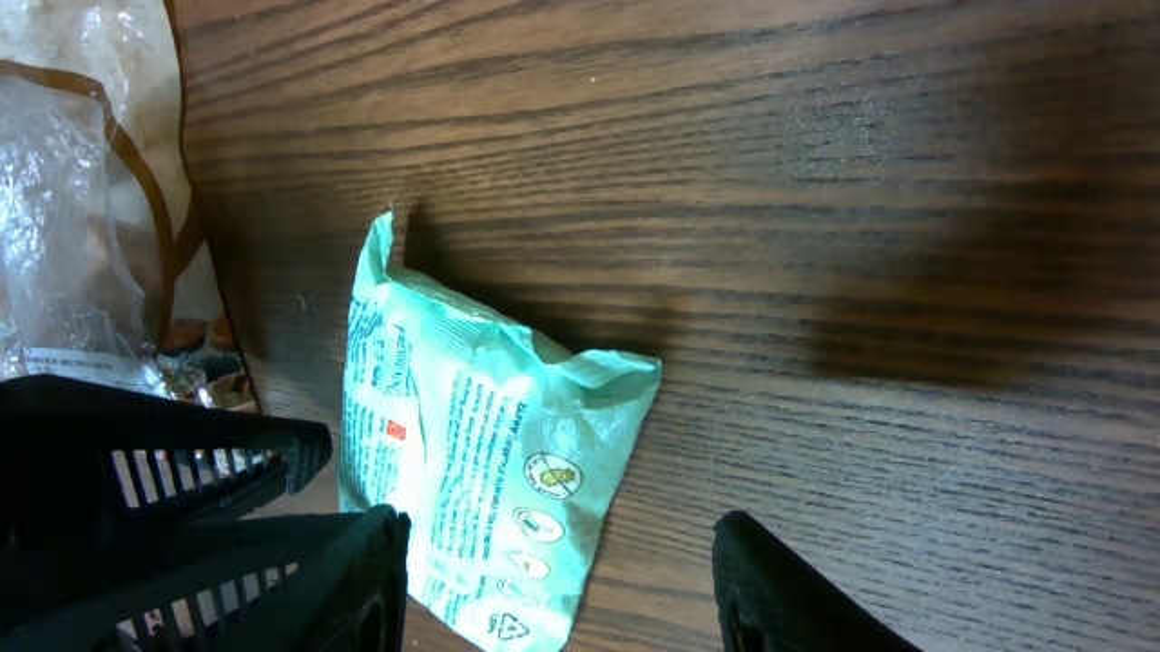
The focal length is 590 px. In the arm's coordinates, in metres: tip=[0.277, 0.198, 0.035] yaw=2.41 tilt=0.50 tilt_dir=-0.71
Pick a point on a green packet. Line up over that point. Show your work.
Green packet: at (493, 419)
Where the gripper would land: (672, 406)
Offset right in the picture ≈ -0.031 m
Offset up in the picture ≈ 0.002 m
Picture right, in the arm's axes = (cos(yaw), sin(yaw)) = (cos(2.41), sin(2.41)) = (-0.744, 0.668)
Picture up, in the arm's axes = (-sin(yaw), cos(yaw)) = (-0.668, -0.744)
Move = offset right × picture right + offset up × picture up = -0.031 × (-0.744, 0.668) + 0.002 × (-0.668, -0.744) = (0.022, -0.022) m
New position = tip + move = (0.277, 0.198) + (0.022, -0.022) = (0.299, 0.176) m
Length of the move = √(0.022² + (-0.022)²) = 0.031 m
Lined up before the move (within 0.02 m)? 0.031 ≥ 0.02, so no
